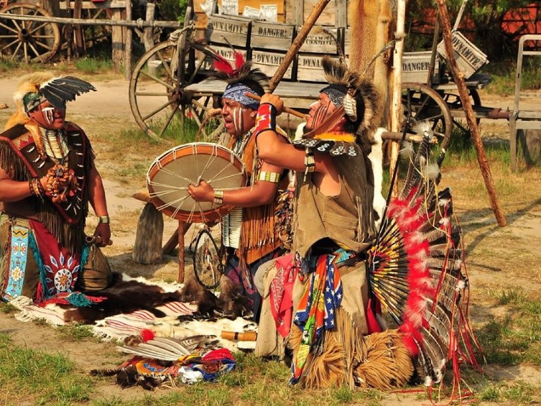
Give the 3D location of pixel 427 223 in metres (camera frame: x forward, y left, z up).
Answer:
(8.39, -0.75, -0.10)

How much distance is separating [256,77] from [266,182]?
1.18 meters

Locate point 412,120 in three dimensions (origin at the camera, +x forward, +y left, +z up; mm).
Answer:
(16443, -1338, 777)

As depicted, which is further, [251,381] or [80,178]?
[80,178]

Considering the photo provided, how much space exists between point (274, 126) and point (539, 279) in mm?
4580

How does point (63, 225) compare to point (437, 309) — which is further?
point (63, 225)

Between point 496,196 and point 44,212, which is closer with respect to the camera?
point 44,212

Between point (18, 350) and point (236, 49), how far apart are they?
12628mm

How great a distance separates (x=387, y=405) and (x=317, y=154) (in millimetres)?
1224

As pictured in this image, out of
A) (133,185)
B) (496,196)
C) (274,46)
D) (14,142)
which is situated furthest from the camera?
(274,46)

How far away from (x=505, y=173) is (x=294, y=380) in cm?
1090

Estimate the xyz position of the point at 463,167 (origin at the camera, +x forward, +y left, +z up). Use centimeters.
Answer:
(1945, -214, 40)

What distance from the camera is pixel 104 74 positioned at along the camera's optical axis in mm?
32087

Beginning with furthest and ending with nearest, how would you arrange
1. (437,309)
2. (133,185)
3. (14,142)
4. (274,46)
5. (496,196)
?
(274,46), (133,185), (496,196), (14,142), (437,309)

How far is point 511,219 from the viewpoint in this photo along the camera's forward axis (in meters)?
16.1

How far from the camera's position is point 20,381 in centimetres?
858

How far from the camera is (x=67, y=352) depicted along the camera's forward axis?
948 cm

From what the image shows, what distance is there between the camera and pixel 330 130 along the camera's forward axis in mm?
8365

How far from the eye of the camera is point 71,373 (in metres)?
8.88

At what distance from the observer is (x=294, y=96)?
19.7m

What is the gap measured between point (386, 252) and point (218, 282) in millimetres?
2269

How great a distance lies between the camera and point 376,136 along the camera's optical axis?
32.3ft

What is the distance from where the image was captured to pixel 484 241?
1464 cm
